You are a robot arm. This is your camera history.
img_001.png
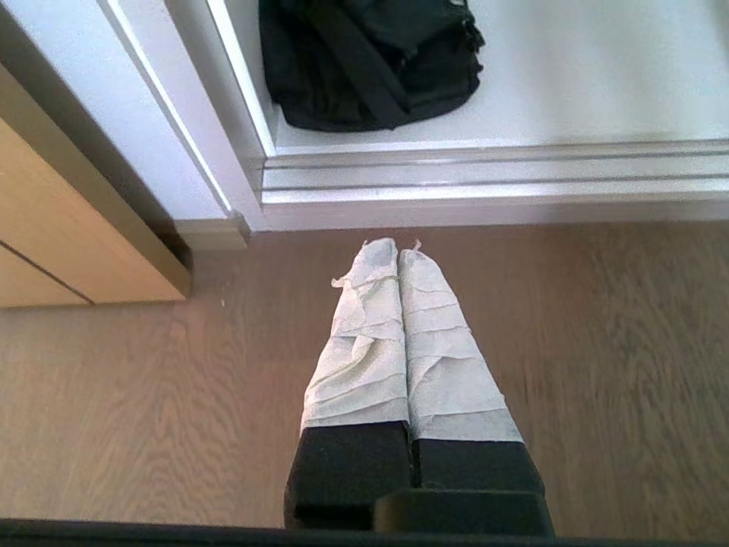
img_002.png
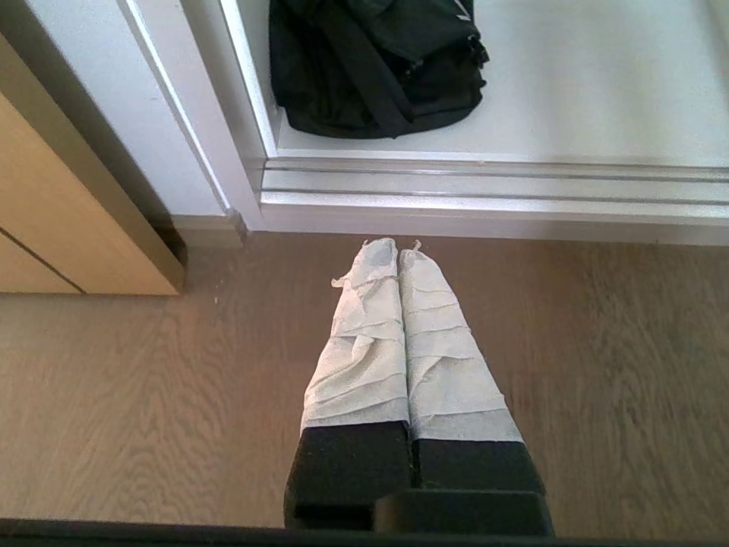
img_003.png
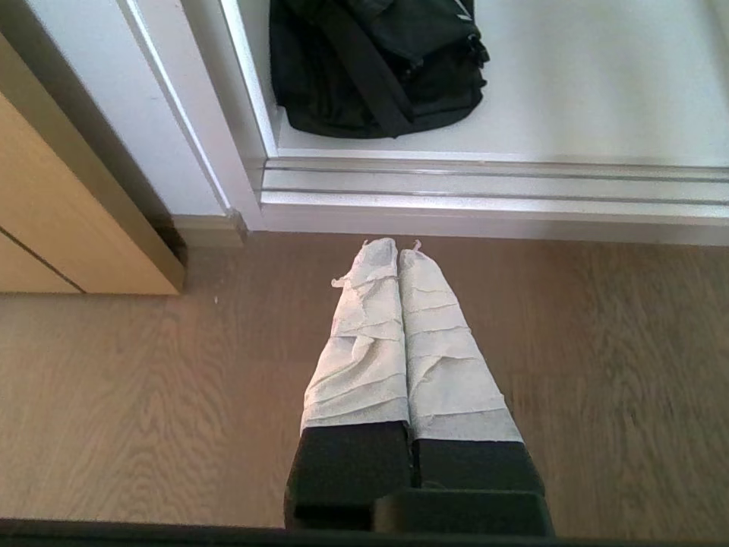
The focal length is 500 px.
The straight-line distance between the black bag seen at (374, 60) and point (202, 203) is 327 mm.
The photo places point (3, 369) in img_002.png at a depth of 726 mm.
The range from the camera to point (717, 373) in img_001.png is 701 mm.
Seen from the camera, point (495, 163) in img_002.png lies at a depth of 803 mm.
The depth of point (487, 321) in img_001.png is 746 mm.
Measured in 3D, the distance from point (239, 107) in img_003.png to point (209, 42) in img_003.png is 134 mm.
